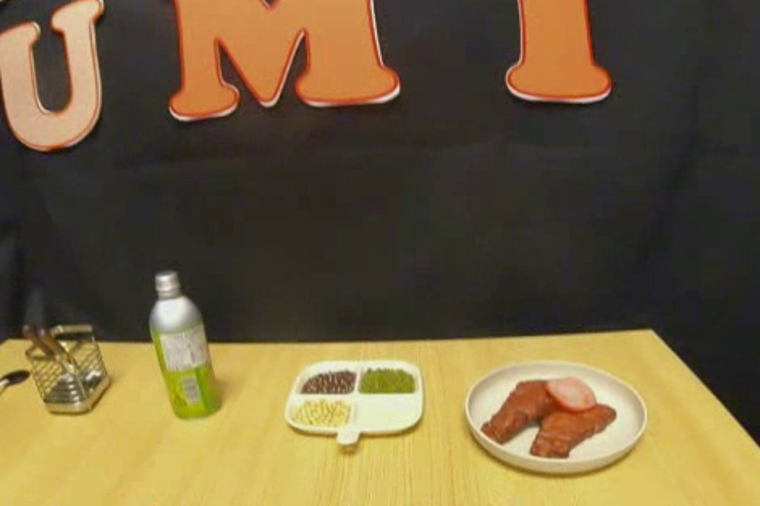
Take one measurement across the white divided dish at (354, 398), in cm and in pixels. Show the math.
Actual size ≈ 17.1 cm
Edge pixels: (285, 402), (422, 402)
Apparent size = 422 - 285 = 137 px
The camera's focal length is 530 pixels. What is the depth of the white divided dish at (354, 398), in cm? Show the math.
Distance from the camera = focal length · actual size / apparent size = 530 · 17.1 / 137 = 66.2 cm
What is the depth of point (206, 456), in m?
0.578
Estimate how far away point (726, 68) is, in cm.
58.1
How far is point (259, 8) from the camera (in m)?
0.705
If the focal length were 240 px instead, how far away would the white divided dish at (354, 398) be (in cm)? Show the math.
Distance from the camera = focal length · actual size / apparent size = 240 · 17.1 / 137 = 30.0 cm
